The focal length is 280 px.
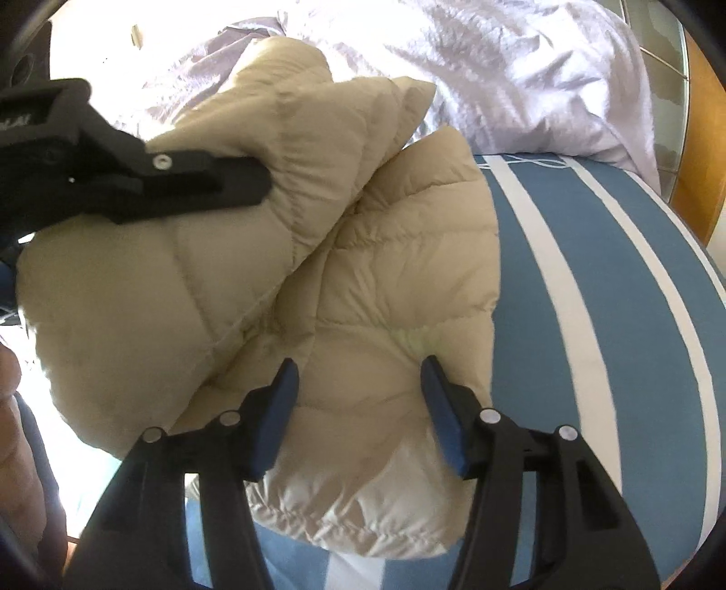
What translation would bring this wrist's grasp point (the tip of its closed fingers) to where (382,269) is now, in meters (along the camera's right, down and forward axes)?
(0.009, -0.049, 0.004)

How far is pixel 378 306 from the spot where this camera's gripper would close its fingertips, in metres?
0.032

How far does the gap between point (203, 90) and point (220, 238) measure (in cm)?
45.3

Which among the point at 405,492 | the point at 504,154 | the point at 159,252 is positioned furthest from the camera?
the point at 504,154

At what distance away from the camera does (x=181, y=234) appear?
6.8 cm

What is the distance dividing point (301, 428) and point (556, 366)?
0.477ft

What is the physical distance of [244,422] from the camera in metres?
0.074

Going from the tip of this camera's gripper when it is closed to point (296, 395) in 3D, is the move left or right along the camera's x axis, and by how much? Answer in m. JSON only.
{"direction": "left", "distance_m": 0.028}

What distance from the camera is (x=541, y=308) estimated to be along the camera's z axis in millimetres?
161

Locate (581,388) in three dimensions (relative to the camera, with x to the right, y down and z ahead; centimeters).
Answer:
(12.9, 5.5, 11.9)

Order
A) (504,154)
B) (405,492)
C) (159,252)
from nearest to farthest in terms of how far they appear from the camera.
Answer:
(159,252)
(405,492)
(504,154)

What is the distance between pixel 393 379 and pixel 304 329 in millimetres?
51

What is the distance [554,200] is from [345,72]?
29.6 cm

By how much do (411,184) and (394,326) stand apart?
0.076 meters

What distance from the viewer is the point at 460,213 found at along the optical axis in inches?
4.94

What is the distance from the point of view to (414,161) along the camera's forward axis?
139mm

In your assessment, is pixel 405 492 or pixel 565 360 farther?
pixel 565 360

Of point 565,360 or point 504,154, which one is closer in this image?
point 565,360

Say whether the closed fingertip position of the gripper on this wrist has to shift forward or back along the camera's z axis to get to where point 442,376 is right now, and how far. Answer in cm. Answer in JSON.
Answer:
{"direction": "back", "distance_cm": 3.3}

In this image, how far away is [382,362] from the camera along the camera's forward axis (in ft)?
0.399

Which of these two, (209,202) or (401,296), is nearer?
(209,202)

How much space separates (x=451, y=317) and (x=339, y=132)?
0.290 ft

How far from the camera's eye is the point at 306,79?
9.1 centimetres

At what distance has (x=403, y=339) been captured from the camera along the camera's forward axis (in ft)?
0.401

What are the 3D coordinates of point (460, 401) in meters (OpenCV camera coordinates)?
(0.033, 0.035, 0.083)

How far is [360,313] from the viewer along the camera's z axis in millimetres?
132

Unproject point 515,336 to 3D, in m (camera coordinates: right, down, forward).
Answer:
(0.096, 0.025, 0.155)
